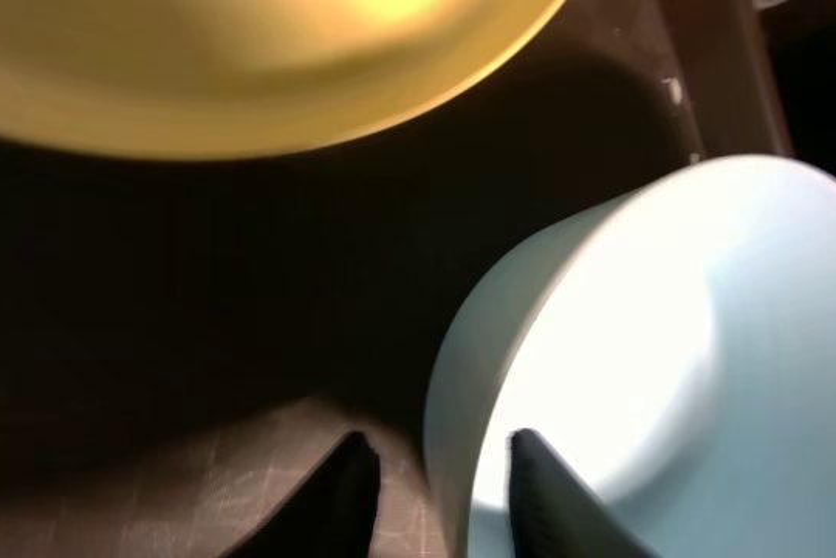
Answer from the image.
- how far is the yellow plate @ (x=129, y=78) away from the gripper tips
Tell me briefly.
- The gap between the jaw tips and the yellow plate @ (x=129, y=78) is about 9 cm.
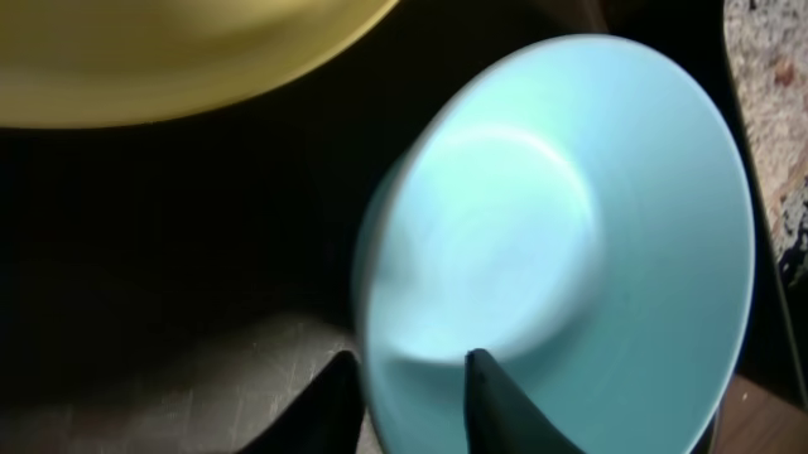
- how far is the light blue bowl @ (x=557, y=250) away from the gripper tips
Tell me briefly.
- The gap between the jaw tips and the light blue bowl @ (x=557, y=250) is about 7 cm.
